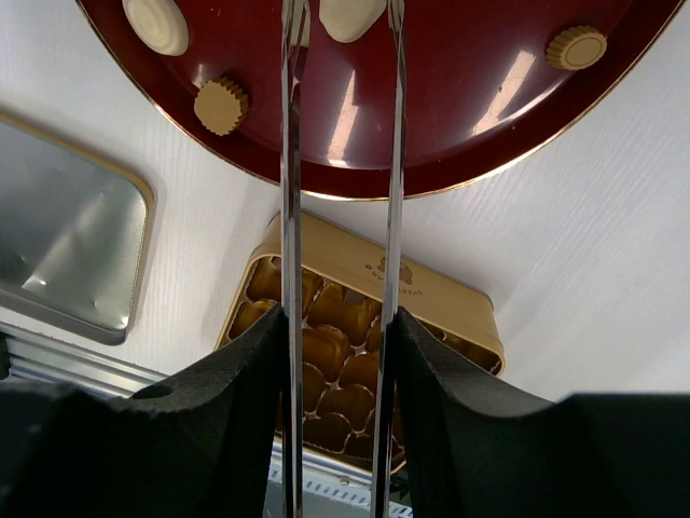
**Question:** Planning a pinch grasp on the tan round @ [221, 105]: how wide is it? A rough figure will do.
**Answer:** 1 inch

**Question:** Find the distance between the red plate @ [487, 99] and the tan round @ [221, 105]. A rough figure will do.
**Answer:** 6 inches

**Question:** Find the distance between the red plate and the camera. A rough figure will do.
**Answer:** 9 inches

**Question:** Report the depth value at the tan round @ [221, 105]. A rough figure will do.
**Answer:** 9 inches

